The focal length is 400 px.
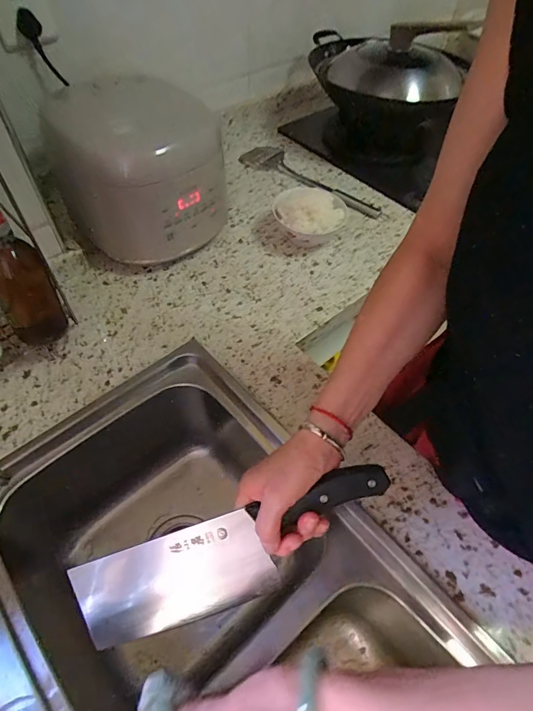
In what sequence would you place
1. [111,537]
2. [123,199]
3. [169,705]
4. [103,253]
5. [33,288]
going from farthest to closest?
1. [103,253]
2. [111,537]
3. [123,199]
4. [33,288]
5. [169,705]

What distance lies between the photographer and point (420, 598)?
1.372 feet

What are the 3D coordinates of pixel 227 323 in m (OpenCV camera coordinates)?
(-0.061, -0.049, 0.625)

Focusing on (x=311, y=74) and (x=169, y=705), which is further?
(x=311, y=74)

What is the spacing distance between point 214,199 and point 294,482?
0.479 metres

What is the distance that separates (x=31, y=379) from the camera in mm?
550

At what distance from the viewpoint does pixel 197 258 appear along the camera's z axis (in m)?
0.704

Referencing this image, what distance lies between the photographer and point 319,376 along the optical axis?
0.571 m

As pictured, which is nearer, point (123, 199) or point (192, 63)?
point (123, 199)

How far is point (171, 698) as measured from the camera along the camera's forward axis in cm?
32.7

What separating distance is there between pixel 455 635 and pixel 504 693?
164 mm

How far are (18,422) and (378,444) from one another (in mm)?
458

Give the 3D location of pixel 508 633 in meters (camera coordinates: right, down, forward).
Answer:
(0.241, 0.277, 0.402)

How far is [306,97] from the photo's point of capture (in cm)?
107.8

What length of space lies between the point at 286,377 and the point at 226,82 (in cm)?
83.5

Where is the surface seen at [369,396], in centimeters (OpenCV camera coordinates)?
(9.6, 3.8, 37.4)

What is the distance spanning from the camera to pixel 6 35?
0.624 meters

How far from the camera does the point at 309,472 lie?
344 mm

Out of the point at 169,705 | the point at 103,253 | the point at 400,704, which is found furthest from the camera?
the point at 103,253

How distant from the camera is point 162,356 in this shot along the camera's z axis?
57.8 centimetres

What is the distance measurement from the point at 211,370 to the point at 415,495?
0.302m

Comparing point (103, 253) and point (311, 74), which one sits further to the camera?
point (311, 74)

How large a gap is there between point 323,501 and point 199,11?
802 millimetres
